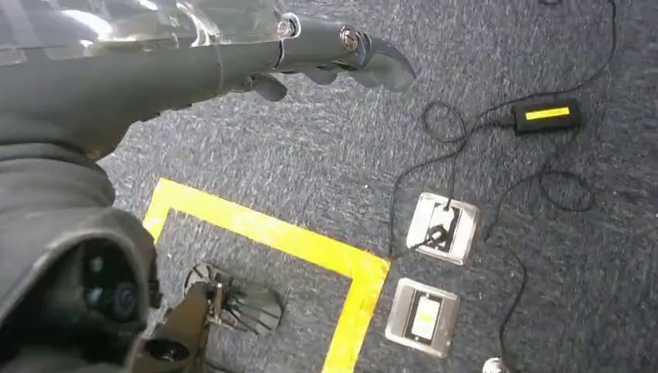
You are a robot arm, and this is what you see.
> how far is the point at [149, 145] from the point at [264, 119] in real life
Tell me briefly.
317 millimeters
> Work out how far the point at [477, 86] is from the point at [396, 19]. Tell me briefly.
Straight line: 233 millimeters.
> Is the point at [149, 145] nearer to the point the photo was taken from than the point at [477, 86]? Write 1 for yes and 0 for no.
0
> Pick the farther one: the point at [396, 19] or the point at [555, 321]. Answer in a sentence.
The point at [396, 19] is more distant.
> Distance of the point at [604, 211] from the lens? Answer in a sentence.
The camera is 574 millimeters from the point at [604, 211].
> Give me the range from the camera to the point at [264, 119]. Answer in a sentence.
That's 763 millimeters.
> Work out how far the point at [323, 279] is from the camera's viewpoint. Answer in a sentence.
Its depth is about 667 millimeters.
